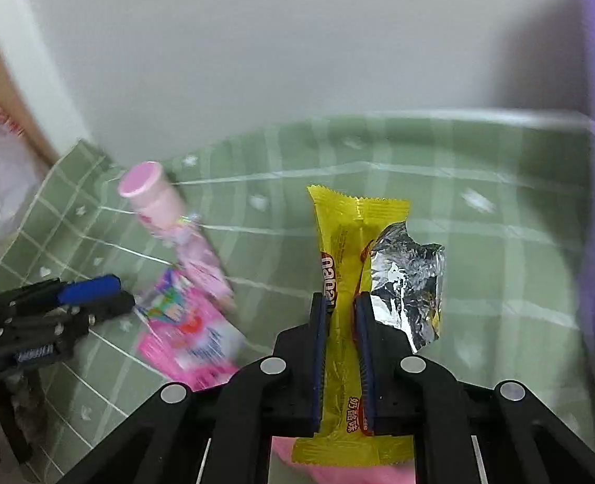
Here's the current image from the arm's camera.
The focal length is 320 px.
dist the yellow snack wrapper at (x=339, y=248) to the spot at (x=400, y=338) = 4.3 cm
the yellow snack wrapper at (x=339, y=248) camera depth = 11.9 cm
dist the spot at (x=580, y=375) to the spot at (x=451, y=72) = 22.8 cm
